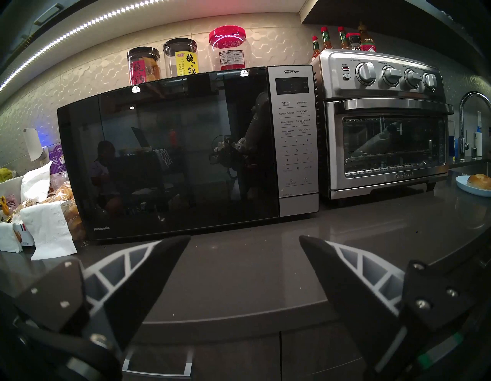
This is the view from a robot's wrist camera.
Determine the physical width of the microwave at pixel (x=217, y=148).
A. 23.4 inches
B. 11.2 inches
B
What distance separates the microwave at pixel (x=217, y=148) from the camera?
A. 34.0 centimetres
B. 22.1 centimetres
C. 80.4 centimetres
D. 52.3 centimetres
A
